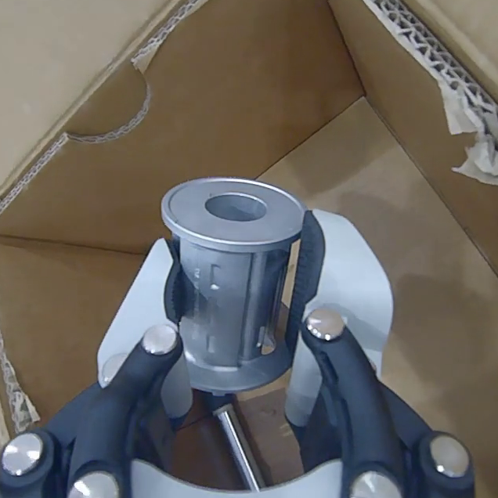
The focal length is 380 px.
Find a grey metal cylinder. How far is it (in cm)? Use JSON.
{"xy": [232, 252], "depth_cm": 10.5}
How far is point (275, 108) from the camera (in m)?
0.232
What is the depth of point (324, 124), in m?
0.276
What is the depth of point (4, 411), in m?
0.177
